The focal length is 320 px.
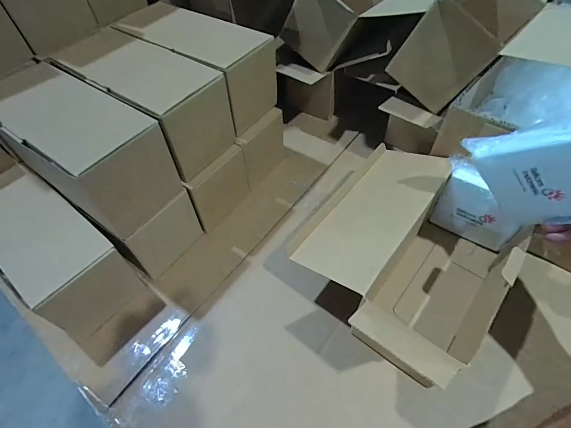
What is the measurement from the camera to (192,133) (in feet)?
1.143

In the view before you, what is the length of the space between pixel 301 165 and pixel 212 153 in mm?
178

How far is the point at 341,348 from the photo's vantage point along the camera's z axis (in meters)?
0.350

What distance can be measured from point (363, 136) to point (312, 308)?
320mm

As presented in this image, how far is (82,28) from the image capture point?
0.413 metres

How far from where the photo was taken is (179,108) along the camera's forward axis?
1.043 feet

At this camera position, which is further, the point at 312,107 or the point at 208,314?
the point at 312,107

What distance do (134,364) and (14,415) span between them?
1.076 meters

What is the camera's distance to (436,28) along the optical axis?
37.0 cm

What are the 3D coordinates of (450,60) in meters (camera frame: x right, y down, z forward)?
(0.189, -0.176, 0.380)

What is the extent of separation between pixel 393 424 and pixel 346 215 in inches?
8.28

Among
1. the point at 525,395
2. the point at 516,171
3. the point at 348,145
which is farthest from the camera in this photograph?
the point at 348,145

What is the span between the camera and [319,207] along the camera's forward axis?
465mm

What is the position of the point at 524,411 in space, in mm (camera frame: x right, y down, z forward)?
(222, 185, 313)

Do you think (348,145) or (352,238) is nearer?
(352,238)

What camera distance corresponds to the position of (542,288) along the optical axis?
0.388 m

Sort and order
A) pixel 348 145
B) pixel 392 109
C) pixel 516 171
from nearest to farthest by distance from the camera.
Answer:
pixel 516 171
pixel 392 109
pixel 348 145

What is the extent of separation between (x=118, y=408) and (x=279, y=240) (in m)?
0.260

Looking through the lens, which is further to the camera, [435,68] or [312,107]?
[312,107]

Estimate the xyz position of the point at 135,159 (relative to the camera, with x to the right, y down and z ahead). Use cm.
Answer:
(-14.5, -5.3, 30.3)

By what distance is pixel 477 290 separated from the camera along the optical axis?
0.381m

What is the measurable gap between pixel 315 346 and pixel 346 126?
0.380 metres

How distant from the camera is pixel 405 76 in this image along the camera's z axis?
426 millimetres
